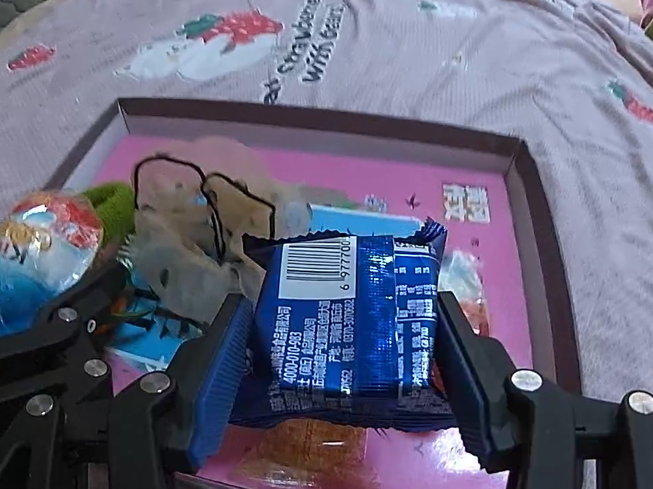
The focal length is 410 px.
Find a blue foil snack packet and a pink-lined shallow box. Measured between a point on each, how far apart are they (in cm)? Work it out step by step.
Blue foil snack packet: at (344, 321), depth ≈ 10.4 cm
Pink-lined shallow box: at (477, 183), depth ≈ 26.3 cm
Difference in the image plane ≈ 9.9 cm
Depth difference = 26.3 − 10.4 = 15.9 cm
Distance = √(difference in the image plane² + depth difference²) = √(9.9² + 15.9²) = 18.7 cm
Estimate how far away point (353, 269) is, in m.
0.114
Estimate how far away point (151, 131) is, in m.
0.284
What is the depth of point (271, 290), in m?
0.111
